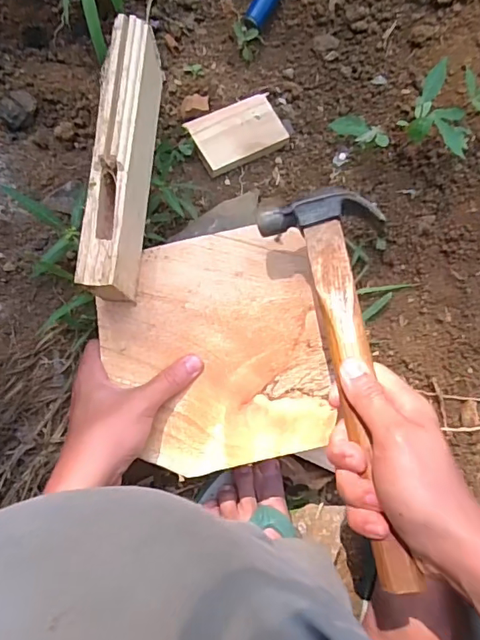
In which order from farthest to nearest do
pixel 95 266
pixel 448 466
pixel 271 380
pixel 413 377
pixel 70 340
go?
1. pixel 413 377
2. pixel 70 340
3. pixel 271 380
4. pixel 95 266
5. pixel 448 466

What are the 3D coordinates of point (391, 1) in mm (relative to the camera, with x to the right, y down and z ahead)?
(171, -361, 571)

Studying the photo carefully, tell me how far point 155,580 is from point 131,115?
14.68 inches

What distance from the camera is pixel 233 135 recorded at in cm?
55.5

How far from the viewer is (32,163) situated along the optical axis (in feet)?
1.75

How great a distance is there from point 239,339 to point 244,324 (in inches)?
0.53

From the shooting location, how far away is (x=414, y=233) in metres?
0.54

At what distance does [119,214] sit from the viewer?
1.262ft

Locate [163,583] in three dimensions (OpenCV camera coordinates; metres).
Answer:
(-0.014, 0.047, 0.089)

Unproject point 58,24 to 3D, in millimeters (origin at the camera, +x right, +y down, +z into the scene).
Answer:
(-210, -342, 583)

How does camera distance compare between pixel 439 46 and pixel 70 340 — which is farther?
pixel 439 46

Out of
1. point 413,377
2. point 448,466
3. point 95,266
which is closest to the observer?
point 448,466

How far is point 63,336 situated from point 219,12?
0.42 meters

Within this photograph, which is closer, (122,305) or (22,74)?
(122,305)

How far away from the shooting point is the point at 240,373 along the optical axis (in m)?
0.42

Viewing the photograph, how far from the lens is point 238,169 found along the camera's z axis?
1.842 feet

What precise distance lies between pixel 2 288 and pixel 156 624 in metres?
0.47

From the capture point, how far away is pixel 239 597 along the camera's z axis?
3.91 inches

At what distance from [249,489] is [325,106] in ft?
1.42

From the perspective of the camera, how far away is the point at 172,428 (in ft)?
1.37

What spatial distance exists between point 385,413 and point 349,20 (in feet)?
1.60

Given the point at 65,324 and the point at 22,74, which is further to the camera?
the point at 22,74

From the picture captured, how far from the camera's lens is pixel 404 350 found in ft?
1.77
